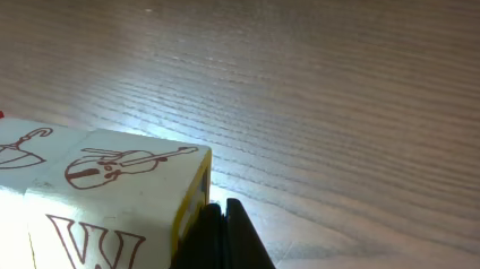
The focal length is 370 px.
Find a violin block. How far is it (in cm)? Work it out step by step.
Location: (118, 198)
Edges: (26, 207), (184, 232)
Apparent size = sqrt((184 - 26)^2 + (232 - 207)^2) = 160 px
Real size ≈ 3.5 cm
Distance from the camera = focal length * real size / apparent size = 370 * 3.5 / 160 = 8.1 cm
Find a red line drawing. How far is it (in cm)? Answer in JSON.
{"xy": [134, 162], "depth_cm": 9.4}
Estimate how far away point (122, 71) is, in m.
0.232
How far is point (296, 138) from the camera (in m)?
0.225
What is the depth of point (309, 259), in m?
0.237
